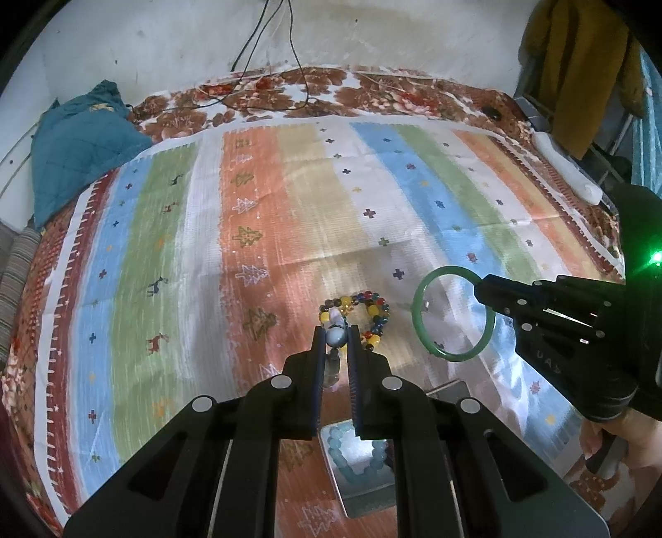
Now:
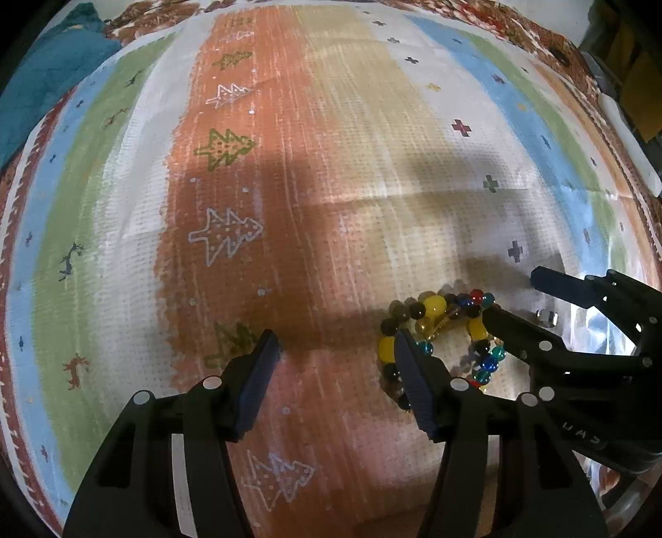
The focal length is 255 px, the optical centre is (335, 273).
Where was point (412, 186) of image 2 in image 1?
[337, 250]
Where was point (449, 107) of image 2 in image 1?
[364, 201]
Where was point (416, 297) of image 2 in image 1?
[338, 298]
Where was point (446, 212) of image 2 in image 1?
[353, 260]
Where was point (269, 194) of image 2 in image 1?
[271, 258]
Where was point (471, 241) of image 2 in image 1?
[368, 272]
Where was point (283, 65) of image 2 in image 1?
[272, 185]
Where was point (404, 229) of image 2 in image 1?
[330, 269]
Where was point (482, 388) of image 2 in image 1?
[379, 339]
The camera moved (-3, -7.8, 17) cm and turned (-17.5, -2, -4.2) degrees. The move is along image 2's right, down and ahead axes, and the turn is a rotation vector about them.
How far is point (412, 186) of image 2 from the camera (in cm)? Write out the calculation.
Match in image 1: (337, 250)
Lens distortion: too large to triangulate
Depth ≈ 15.4 cm
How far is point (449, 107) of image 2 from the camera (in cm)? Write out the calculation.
Match in image 1: (364, 201)
Lens distortion: too large to triangulate
Depth ≈ 18.0 cm
